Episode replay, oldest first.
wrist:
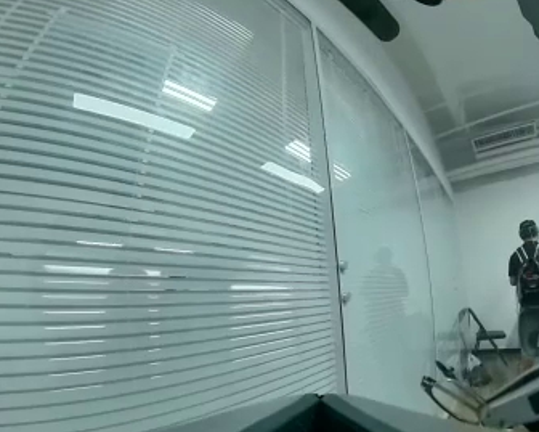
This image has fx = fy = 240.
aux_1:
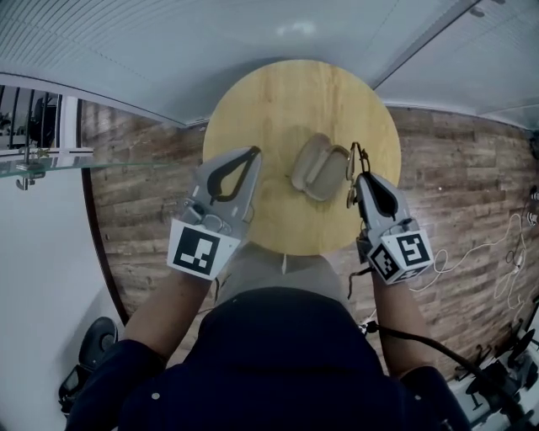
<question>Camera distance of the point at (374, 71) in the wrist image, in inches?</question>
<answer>~68.0 in</answer>
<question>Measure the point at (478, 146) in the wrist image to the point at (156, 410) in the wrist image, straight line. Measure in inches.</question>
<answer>~177.4 in</answer>
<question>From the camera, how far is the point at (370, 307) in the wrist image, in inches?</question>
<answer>~32.4 in</answer>
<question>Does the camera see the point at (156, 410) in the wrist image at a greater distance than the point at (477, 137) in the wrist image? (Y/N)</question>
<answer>N</answer>
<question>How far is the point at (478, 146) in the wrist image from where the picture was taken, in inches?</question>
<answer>~115.5 in</answer>
